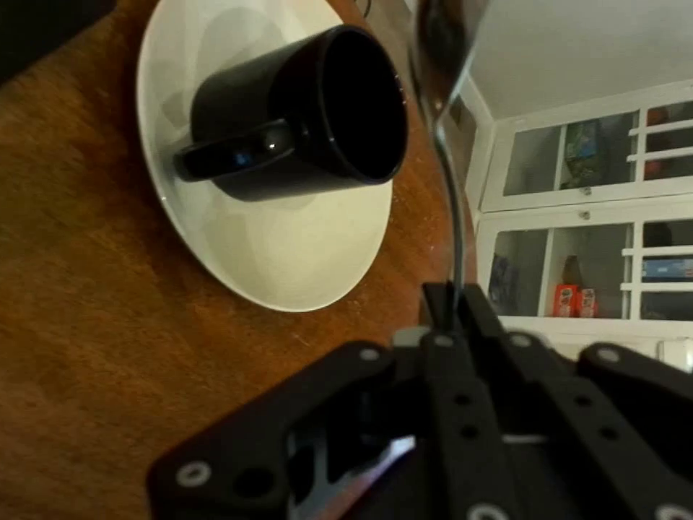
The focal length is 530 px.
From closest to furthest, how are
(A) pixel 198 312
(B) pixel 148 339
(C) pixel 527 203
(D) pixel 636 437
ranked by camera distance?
(D) pixel 636 437
(B) pixel 148 339
(A) pixel 198 312
(C) pixel 527 203

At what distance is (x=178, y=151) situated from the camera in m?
0.266

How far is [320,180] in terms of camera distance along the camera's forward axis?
0.278 m

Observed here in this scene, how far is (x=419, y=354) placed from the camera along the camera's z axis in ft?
0.409

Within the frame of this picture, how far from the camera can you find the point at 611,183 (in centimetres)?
202.1

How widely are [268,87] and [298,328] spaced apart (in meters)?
0.173

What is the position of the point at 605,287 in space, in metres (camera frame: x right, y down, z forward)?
(0.918, 0.096, 1.869)

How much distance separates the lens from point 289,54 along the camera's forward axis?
0.269m

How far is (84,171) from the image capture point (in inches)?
10.30

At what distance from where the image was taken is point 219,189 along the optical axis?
1.037ft

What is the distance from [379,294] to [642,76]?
2079 mm

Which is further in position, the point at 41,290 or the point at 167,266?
the point at 167,266

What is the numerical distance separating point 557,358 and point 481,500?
0.062 m

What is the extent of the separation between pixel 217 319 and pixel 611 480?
0.889 feet

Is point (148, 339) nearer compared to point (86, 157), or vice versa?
point (86, 157)

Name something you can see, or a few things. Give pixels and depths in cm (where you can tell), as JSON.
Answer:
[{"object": "white plate", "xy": [290, 261], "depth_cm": 35.5}, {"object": "metal spoon", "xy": [445, 53]}, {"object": "black mug", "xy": [297, 115], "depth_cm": 25.2}]

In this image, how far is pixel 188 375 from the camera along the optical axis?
30.3cm

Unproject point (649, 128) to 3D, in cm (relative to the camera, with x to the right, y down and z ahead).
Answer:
(115.9, -50.2, 201.8)
